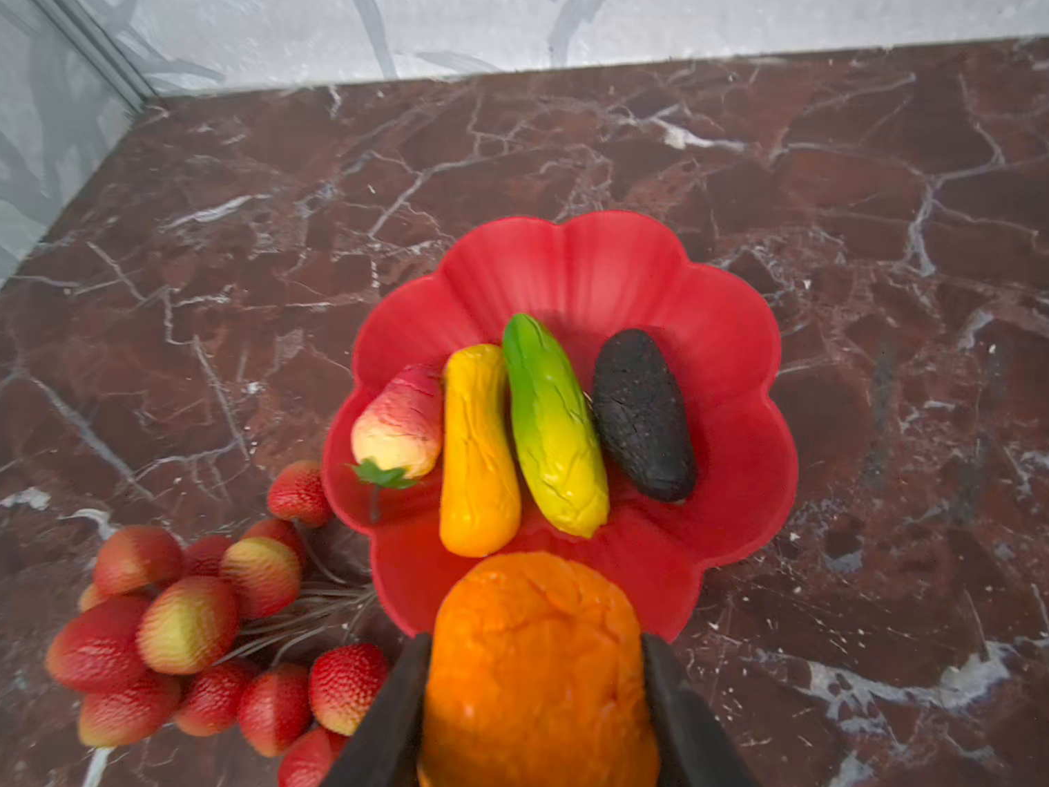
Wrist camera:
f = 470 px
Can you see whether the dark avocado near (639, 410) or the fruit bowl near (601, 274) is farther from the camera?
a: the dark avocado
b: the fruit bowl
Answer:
b
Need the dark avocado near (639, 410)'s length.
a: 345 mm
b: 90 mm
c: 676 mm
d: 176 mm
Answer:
b
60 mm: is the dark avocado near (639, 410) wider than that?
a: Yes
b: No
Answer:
b
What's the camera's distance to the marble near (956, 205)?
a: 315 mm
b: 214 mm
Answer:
a
